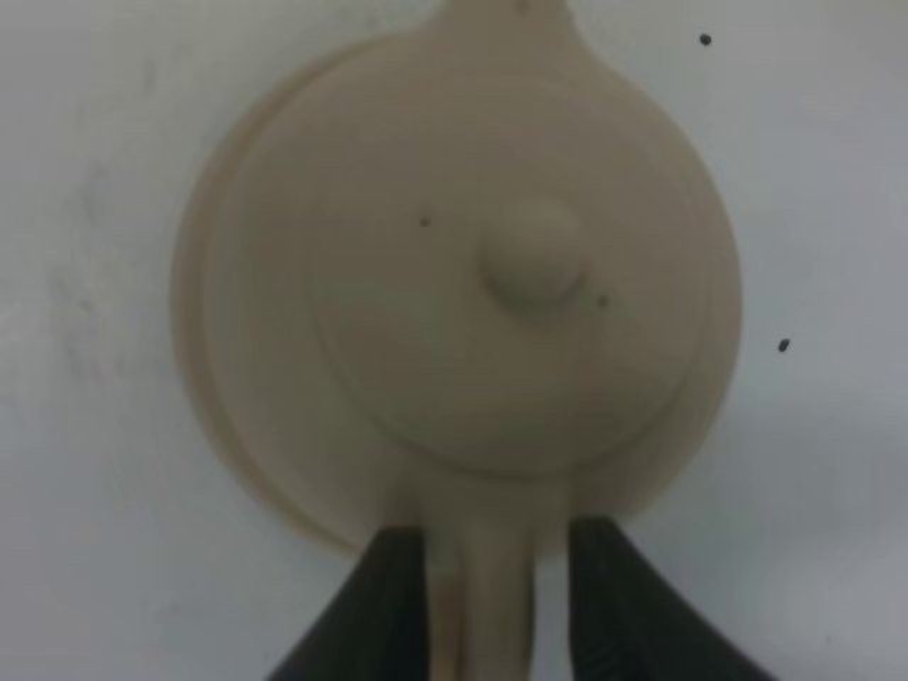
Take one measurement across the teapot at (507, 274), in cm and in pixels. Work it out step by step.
Physical size ≈ 12.3 cm
Opposite edges: (273, 509), (666, 117)
Size in the image = sqrt((666 - 273)^2 + (509 - 117)^2) = 555 px
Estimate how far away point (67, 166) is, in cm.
17.5
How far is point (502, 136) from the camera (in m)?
0.155
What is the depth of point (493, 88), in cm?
15.8
